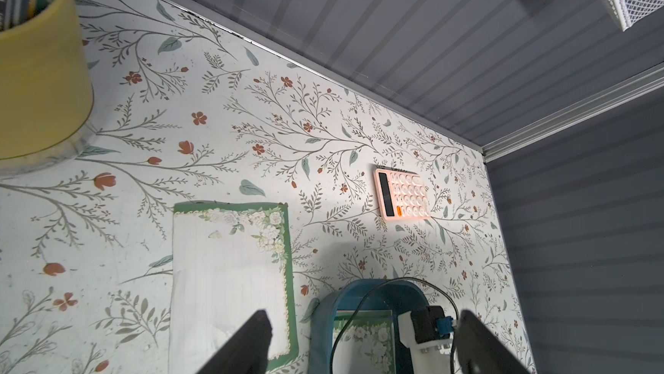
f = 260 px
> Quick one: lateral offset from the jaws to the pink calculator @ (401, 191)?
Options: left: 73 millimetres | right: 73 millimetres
right: 73 millimetres
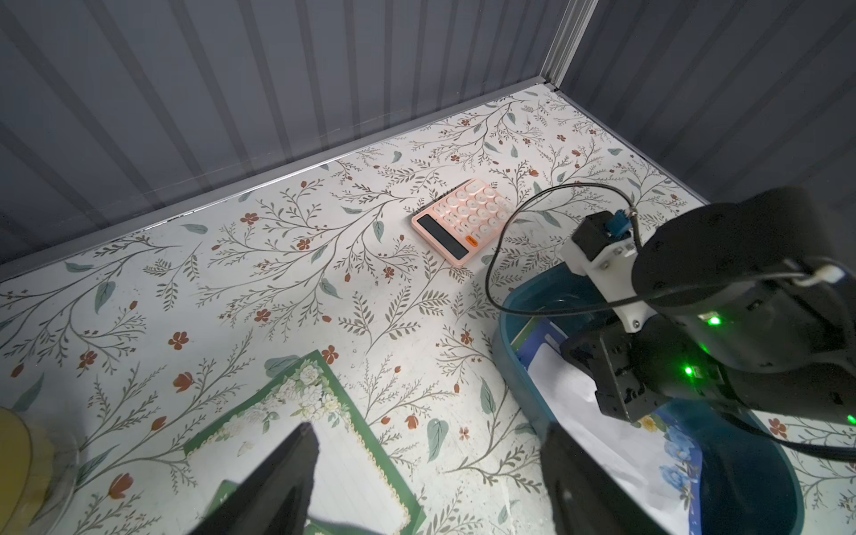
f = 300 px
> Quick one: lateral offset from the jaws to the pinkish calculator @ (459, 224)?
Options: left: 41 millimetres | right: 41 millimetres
right: 41 millimetres
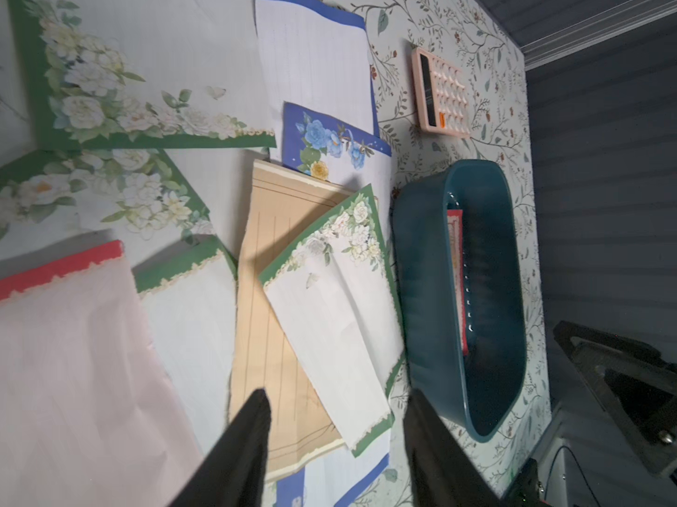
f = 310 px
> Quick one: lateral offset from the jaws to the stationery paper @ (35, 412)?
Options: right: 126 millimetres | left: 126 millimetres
left: 126 millimetres
